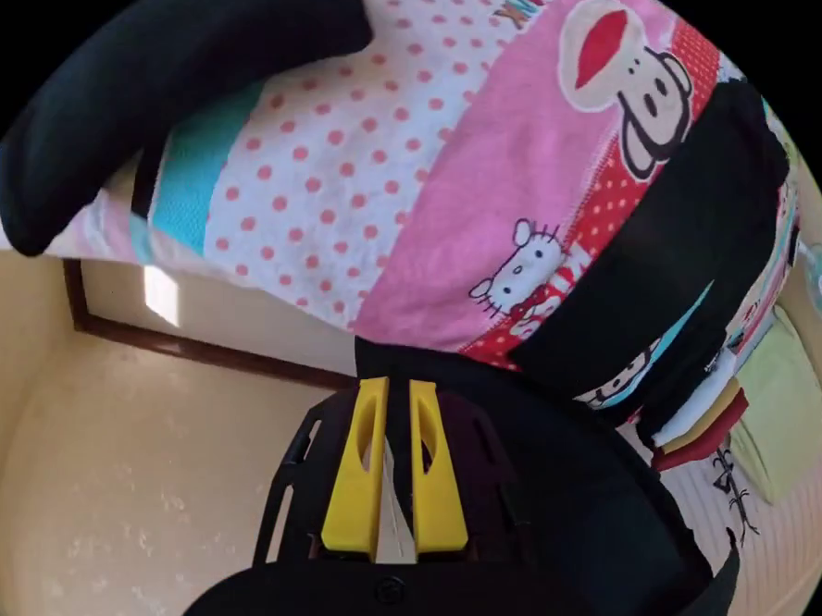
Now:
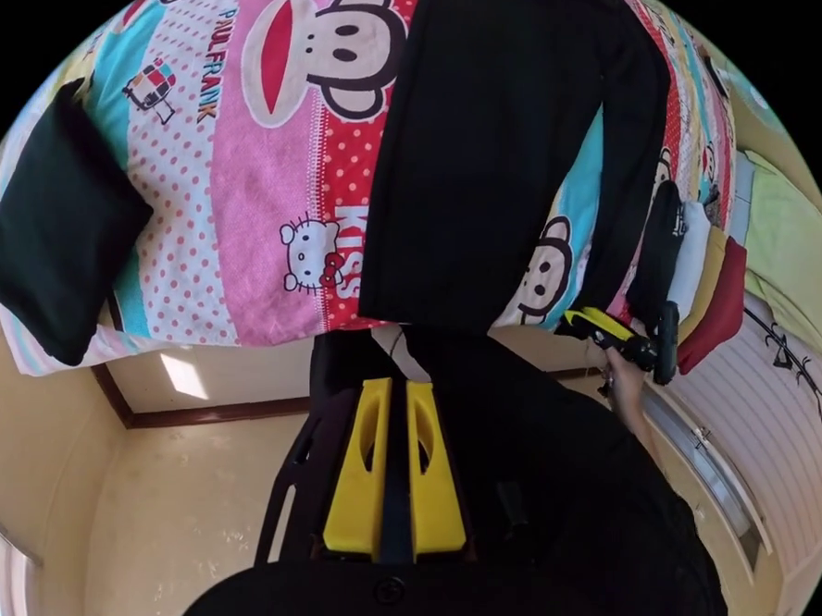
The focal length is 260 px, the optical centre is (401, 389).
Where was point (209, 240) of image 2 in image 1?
[420, 159]
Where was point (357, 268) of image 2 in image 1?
[546, 313]
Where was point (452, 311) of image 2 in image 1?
[565, 381]
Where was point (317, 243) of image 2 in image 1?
[544, 268]
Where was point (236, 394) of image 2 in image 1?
[212, 332]
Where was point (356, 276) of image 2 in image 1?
[539, 320]
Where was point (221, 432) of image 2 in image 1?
[182, 370]
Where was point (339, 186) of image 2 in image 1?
[588, 221]
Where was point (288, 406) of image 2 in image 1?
[264, 365]
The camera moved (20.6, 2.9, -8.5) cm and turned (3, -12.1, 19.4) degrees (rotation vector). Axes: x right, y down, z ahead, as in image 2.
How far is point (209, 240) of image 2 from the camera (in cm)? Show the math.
Same point in image 1: (420, 159)
Lens distortion: too large to triangulate
Depth ≈ 21.3 cm
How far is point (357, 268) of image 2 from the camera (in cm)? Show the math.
Same point in image 1: (546, 313)
Lens distortion: too large to triangulate
Depth ≈ 28.5 cm
